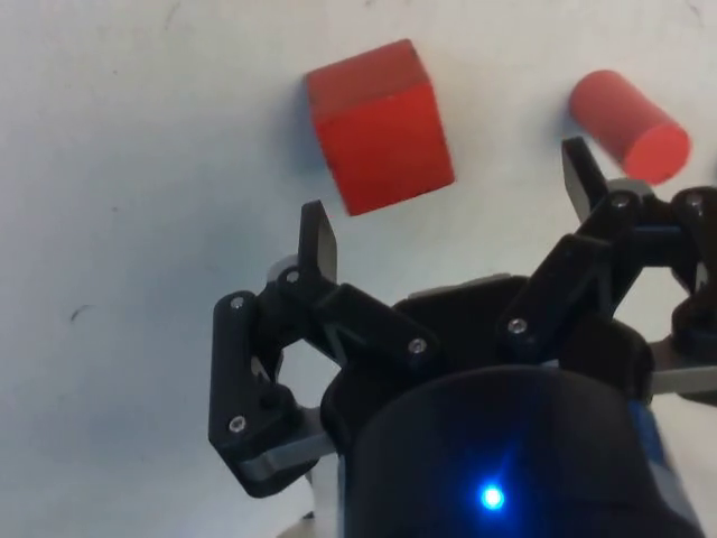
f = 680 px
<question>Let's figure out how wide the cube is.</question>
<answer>4.9 cm</answer>
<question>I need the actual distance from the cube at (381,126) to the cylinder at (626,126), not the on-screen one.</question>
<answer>10.1 cm</answer>
